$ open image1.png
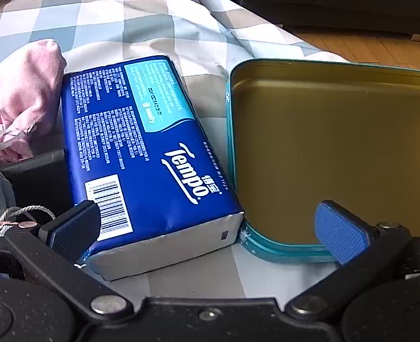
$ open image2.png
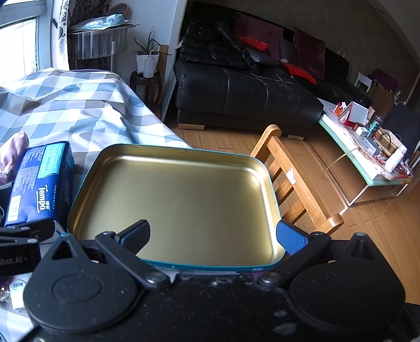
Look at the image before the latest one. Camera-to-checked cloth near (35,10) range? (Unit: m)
About 0.399 m.
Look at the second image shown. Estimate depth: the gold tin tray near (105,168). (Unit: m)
About 0.310 m.
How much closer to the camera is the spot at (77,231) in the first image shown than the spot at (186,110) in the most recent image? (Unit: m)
0.909 m.
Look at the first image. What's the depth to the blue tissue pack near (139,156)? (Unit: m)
About 0.210 m.
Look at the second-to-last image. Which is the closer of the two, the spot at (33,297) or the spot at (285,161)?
The spot at (33,297).
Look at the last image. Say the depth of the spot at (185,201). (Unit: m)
About 0.304 m.
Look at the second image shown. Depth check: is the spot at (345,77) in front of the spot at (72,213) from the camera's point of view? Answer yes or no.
No.
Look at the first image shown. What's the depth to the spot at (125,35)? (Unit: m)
About 0.364 m.
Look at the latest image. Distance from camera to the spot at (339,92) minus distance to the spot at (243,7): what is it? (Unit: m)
About 0.256 m.
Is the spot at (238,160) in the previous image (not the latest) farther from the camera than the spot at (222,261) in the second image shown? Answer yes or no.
Yes.
